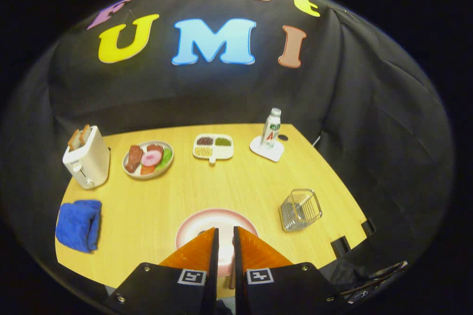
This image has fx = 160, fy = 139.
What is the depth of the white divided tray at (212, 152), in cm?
67.1
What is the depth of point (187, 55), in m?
0.458
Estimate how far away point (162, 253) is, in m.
0.302
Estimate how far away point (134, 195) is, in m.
0.428
